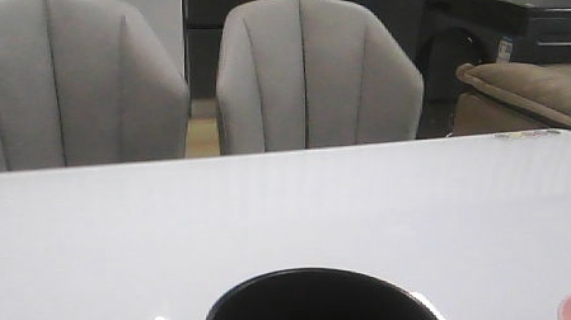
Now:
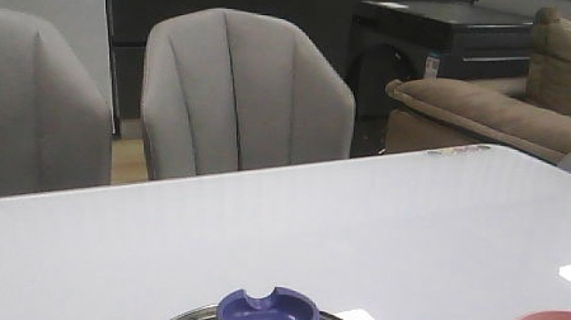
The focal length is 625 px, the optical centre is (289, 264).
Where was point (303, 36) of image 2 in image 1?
[375, 19]
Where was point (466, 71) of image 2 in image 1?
[540, 56]
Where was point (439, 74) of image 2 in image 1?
[512, 58]
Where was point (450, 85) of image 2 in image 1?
[523, 70]
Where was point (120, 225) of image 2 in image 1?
[196, 196]
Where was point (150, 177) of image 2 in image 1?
[222, 152]
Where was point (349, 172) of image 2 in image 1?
[415, 153]
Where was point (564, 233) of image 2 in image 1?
out of view
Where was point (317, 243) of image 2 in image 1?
[380, 219]
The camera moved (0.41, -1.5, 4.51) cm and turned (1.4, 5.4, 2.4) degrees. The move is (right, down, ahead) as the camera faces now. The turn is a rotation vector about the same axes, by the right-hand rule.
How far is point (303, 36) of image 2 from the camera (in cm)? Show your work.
Match in image 1: (375, 19)
Lens distortion: small
With the camera's turn undone = (375, 19) rotated by (-1.4, -5.4, -2.4) degrees = (305, 36)
Disparity in x = 305 - 303 = 2 px, too small to triangulate
Estimated depth: about 134.6 cm
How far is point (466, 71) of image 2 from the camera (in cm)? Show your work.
Match in image 1: (540, 56)
Lens distortion: small
With the camera's turn undone = (540, 56) rotated by (-1.4, -5.4, -2.4) degrees = (464, 70)
Disparity in x = 464 - 466 = -2 px, too small to triangulate
Estimated depth: about 195.2 cm
